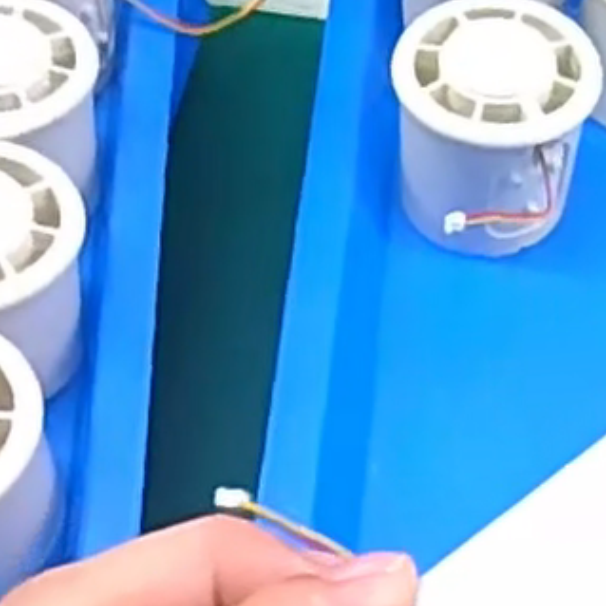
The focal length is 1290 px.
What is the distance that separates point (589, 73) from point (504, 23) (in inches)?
1.16

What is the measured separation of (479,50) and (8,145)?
0.13m

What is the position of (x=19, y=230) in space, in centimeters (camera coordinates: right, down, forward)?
(-7.2, -1.8, 33.2)

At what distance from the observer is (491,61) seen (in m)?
0.36

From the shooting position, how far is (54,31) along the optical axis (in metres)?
0.38

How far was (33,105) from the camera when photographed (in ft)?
1.18

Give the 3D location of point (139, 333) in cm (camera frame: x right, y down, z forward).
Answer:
(-4.3, 0.8, 34.4)

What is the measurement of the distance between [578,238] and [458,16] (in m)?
0.08

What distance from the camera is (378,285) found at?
375 millimetres

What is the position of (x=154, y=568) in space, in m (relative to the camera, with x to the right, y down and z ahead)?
(-0.020, 0.036, 0.177)

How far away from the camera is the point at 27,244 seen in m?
0.33

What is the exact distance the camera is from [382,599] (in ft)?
0.54

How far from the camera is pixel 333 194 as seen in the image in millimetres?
368

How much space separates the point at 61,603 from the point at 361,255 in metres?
0.21

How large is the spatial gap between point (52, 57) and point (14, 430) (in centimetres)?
12.1

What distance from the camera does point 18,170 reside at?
345mm

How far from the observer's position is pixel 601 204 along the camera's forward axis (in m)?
0.40

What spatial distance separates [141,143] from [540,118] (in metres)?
0.12
